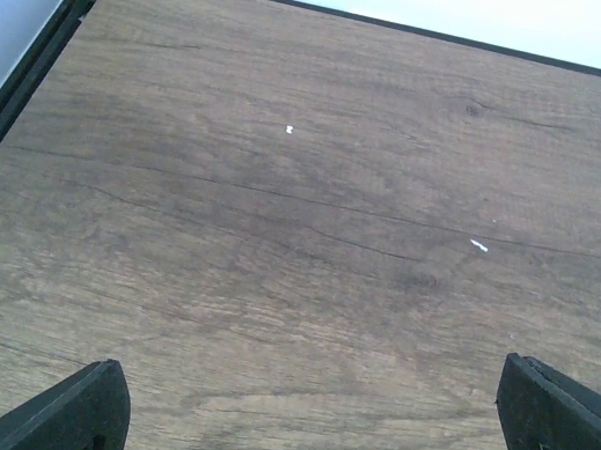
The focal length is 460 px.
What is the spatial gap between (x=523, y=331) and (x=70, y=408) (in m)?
0.322

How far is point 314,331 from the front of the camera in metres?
0.308

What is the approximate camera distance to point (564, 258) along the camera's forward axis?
1.166ft

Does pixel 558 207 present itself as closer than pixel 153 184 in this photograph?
No

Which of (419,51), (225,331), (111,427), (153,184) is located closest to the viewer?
(111,427)

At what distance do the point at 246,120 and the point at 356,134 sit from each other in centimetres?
9.6

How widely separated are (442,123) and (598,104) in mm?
176

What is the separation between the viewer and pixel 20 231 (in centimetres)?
32.1

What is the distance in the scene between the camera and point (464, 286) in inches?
13.18

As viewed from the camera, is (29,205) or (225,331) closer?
(225,331)

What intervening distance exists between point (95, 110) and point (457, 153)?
0.312 m

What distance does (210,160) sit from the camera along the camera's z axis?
0.366 meters

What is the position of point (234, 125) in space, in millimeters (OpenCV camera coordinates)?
(-56, -84, 386)

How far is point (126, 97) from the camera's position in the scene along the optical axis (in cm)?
38.8

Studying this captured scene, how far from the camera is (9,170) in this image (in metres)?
0.343

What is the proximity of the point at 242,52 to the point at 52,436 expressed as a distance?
410 mm

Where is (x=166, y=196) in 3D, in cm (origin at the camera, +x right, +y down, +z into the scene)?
(-10.2, -2.2, 34.6)

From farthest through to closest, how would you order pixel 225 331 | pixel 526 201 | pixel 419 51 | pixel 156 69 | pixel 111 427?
pixel 419 51 → pixel 156 69 → pixel 526 201 → pixel 225 331 → pixel 111 427

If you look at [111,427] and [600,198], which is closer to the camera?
[111,427]

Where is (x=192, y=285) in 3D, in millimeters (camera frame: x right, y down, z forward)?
(-74, 41, 315)

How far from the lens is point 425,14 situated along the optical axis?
481 millimetres

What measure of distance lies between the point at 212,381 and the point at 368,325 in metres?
0.110

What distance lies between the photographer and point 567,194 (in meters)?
0.386
